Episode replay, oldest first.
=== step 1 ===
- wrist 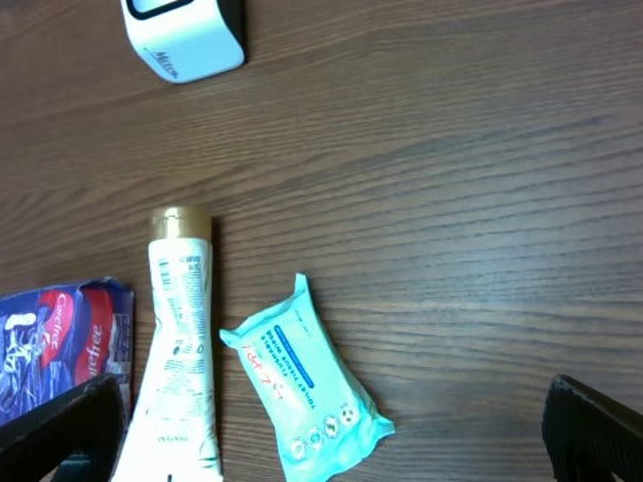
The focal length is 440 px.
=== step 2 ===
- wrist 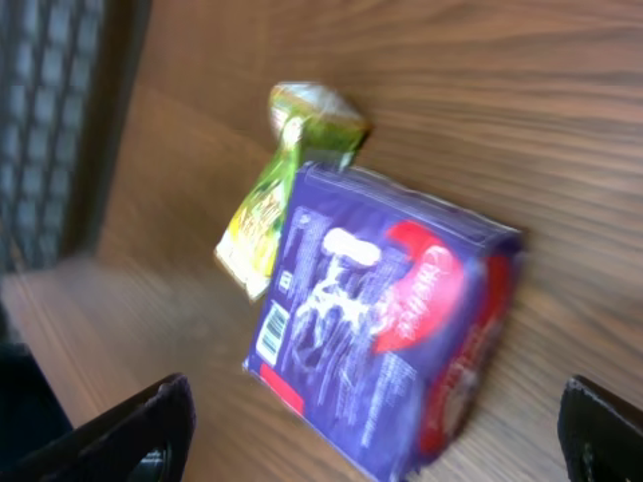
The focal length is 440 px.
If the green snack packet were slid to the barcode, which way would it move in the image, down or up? Down
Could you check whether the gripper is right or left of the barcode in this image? Right
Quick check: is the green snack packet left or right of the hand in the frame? Left
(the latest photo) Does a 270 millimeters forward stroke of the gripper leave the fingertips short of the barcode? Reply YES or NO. NO
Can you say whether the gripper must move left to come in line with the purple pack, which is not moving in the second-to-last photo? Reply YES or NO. YES
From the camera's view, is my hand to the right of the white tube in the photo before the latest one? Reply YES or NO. YES
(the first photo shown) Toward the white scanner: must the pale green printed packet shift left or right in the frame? Left
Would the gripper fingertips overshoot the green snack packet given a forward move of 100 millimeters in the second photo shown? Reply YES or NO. NO
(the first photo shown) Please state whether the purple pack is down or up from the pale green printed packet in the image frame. Up
